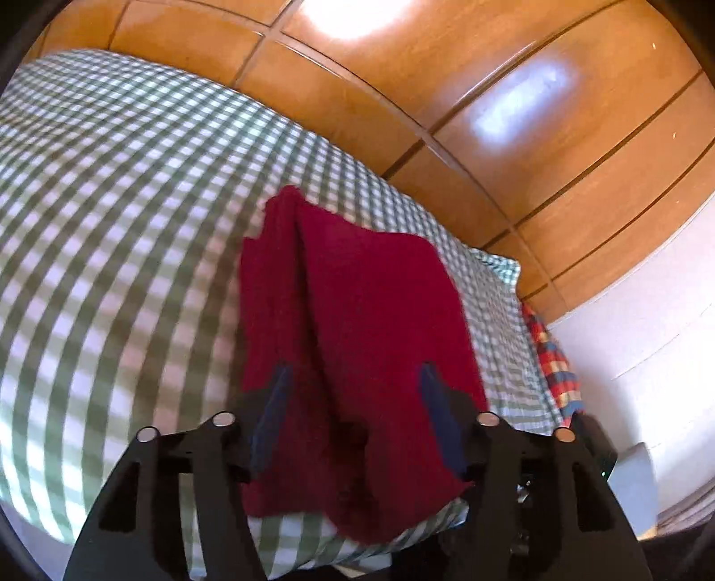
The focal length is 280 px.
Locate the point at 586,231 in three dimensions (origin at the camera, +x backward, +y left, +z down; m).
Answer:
(-0.669, -0.778, -0.220)

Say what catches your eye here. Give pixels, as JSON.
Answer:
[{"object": "red garment", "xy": [358, 339]}]

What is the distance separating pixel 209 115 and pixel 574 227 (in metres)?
0.977

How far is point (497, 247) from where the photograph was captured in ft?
2.430

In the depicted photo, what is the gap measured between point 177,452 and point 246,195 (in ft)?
0.793

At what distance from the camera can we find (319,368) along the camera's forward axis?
6.97 inches

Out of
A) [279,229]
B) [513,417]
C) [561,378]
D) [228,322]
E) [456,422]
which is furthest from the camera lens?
[561,378]

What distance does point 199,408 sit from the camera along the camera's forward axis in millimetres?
128

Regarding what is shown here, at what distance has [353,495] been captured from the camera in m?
0.144

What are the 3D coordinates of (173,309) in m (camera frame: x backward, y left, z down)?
(-0.146, 0.118, 0.008)

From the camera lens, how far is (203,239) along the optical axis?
0.188m

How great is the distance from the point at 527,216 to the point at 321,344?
0.729m

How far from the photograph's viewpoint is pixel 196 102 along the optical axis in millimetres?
256

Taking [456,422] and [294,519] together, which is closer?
[456,422]

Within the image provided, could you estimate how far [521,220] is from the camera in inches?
25.87

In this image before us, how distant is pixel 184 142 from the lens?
0.715 feet

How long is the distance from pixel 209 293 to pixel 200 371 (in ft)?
0.185

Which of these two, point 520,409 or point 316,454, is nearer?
point 316,454
